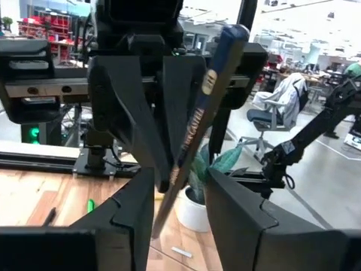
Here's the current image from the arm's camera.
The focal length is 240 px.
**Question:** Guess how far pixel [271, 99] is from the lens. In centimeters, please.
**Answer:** 346 cm

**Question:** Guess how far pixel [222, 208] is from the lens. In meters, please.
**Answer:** 0.08 m

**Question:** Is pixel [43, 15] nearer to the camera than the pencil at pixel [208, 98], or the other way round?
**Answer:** the pencil at pixel [208, 98]

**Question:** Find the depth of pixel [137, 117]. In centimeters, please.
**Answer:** 13 cm

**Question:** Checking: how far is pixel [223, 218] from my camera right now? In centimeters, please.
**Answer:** 8 cm

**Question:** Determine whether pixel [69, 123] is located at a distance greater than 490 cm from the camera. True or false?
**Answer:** false

